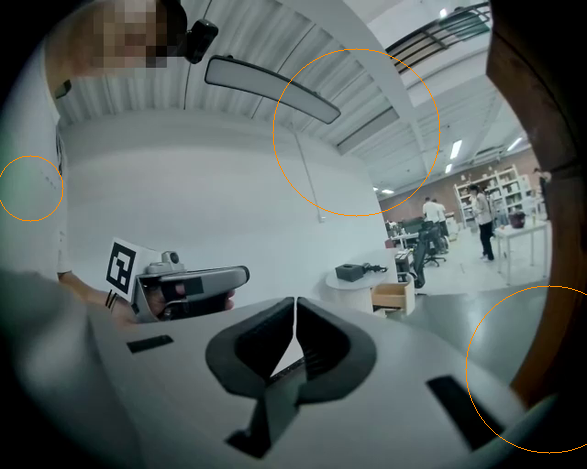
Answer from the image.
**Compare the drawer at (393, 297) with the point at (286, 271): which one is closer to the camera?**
The drawer at (393, 297)

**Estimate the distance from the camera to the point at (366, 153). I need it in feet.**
Approximately 8.4 feet

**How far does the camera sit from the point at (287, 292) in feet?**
Approximately 3.5 feet

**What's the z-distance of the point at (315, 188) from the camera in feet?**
Approximately 5.1 feet

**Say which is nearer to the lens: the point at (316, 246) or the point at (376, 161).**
The point at (316, 246)

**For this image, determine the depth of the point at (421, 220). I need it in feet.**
Approximately 11.0 feet

